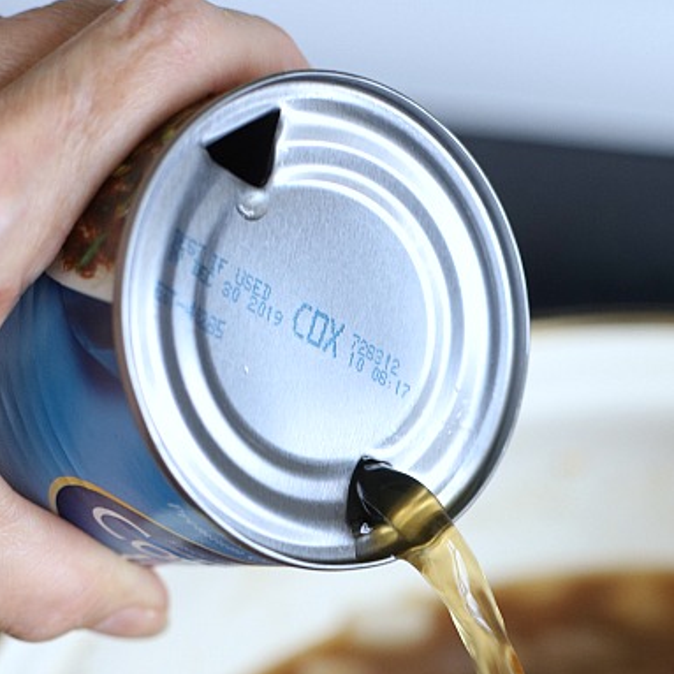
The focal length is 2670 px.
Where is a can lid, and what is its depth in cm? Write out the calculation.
Position in the image: (319, 312)
Endpoints: (312, 73), (326, 565)
Size in the image = sqrt((326 - 312)^2 + (565 - 73)^2) = 492 px
Actual size ≈ 6.5 cm
Depth = focal length * actual size / size in the image = 2670 * 6.5 / 492 = 35.3 cm
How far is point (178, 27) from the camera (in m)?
0.34
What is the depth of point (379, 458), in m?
0.36
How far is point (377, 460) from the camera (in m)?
0.36
